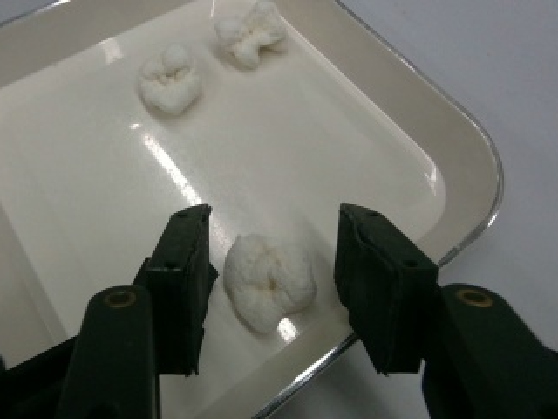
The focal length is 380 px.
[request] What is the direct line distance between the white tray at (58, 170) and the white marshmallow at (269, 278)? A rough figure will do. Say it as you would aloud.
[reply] Three inches.
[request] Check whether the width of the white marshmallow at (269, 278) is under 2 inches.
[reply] Yes.
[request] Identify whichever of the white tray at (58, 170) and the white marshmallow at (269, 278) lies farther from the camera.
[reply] The white tray.
